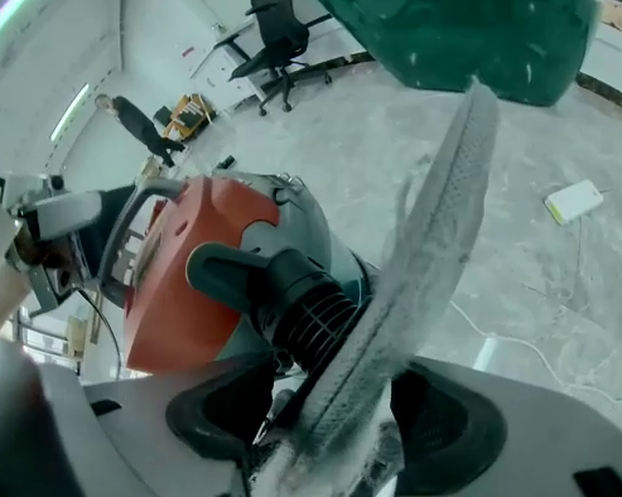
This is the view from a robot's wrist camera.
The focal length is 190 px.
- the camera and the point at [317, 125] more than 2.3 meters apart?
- Nope
